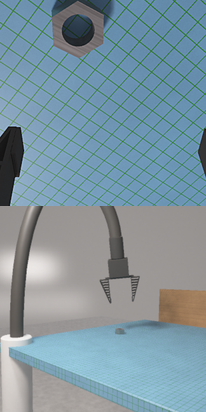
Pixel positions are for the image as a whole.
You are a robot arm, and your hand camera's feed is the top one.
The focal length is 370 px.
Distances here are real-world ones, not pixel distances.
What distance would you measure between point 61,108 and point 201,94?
10.7 centimetres

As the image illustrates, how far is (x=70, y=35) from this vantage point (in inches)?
9.76

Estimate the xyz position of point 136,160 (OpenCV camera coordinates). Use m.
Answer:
(0.028, 0.048, 0.307)

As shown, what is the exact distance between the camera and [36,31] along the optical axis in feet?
0.797

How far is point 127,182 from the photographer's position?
316 mm

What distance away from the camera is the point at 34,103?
10.55 inches

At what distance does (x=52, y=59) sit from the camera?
10.00 inches

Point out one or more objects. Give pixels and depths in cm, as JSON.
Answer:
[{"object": "nut", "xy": [83, 42], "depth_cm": 24.0}]

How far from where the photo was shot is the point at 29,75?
0.257 m

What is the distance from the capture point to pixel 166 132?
0.297 meters

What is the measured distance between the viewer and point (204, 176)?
32.6 cm

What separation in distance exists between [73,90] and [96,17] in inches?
2.45

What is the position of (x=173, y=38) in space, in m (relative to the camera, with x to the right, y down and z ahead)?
(0.049, -0.045, 0.260)
